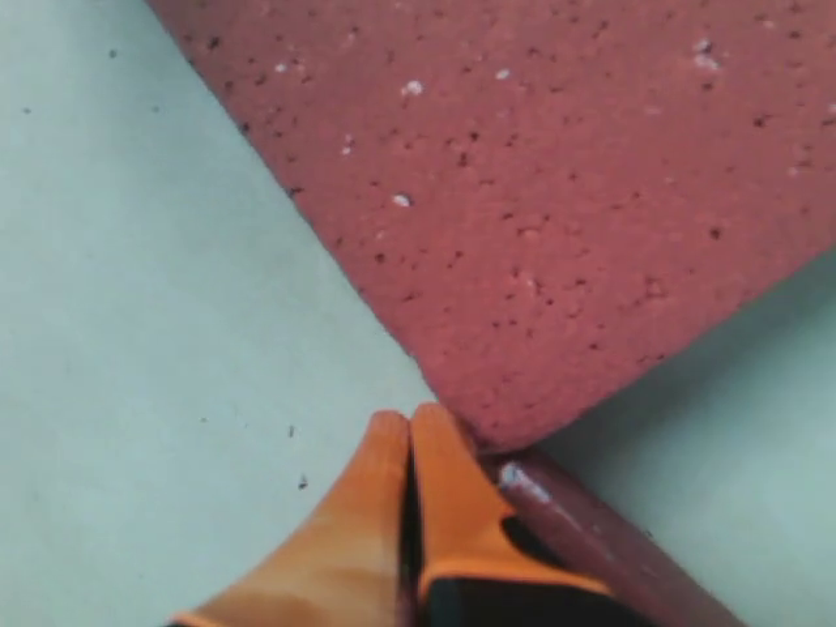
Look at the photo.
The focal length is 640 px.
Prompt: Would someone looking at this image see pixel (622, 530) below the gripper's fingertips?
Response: Yes.

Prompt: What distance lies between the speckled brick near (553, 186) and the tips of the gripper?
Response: 5.6 centimeters.

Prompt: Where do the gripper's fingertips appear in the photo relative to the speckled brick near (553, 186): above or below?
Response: Below.

